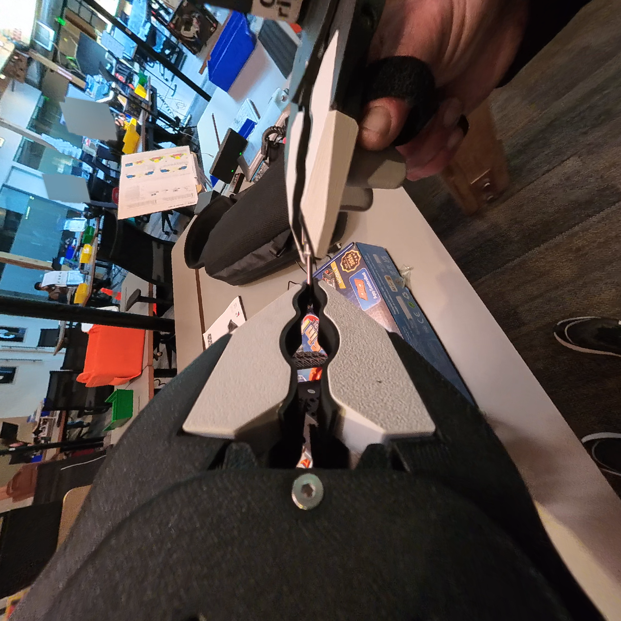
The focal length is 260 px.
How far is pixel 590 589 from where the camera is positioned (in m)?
0.207

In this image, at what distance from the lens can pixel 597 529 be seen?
21.0 centimetres

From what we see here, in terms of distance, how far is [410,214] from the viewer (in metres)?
0.369

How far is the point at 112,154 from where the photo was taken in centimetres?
398.7

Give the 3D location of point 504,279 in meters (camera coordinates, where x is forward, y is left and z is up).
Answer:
(1.083, -0.807, 0.130)

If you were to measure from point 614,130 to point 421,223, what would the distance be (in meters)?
1.235

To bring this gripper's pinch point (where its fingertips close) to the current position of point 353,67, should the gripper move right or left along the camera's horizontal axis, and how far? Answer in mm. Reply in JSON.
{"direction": "right", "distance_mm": 19}

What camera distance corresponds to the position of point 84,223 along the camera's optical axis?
16.389ft

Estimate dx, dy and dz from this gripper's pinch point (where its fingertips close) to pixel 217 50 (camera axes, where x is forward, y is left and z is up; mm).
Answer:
(1282, 513, 1416)

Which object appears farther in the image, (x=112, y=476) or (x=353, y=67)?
(x=353, y=67)

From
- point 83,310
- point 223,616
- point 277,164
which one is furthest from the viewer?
point 83,310

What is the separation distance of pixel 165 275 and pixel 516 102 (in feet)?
7.583

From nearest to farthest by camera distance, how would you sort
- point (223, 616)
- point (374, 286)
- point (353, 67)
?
1. point (223, 616)
2. point (353, 67)
3. point (374, 286)

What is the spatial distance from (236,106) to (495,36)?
1564 mm

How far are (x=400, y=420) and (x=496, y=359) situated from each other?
27.2 cm

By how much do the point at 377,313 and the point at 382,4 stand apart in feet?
0.805

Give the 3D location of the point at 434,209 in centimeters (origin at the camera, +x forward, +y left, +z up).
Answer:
(133.3, -63.6, 51.7)

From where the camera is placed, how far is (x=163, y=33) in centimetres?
481.3

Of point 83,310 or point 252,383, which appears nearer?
point 252,383

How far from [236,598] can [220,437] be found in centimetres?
2.9

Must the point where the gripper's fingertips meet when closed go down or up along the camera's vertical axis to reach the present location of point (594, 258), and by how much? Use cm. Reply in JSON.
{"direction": "up", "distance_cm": 16.9}

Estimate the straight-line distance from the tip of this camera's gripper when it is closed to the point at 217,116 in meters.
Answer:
1.823

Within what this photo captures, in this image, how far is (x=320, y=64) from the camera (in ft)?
0.481

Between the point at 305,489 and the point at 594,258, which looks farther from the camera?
the point at 594,258

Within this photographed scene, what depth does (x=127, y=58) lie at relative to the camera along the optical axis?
4570 millimetres

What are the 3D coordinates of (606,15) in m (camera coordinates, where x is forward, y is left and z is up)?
(1.014, -1.152, 1.147)

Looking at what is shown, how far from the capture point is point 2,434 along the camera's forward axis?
3.857m
